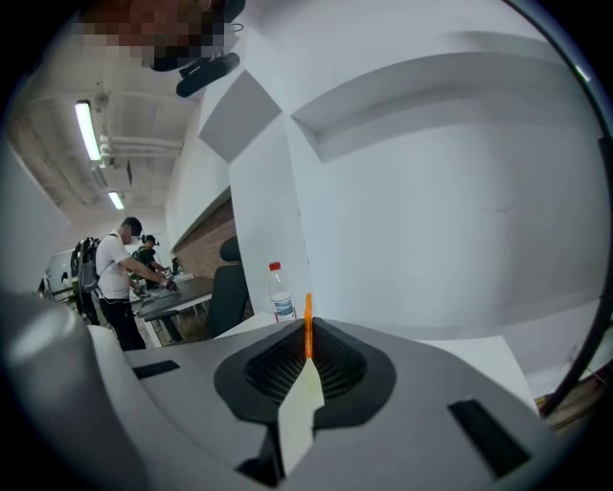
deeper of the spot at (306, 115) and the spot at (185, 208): The spot at (185, 208)
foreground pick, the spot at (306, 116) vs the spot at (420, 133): The spot at (420, 133)
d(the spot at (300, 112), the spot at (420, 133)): 0.38 m
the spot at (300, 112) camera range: 0.38 m
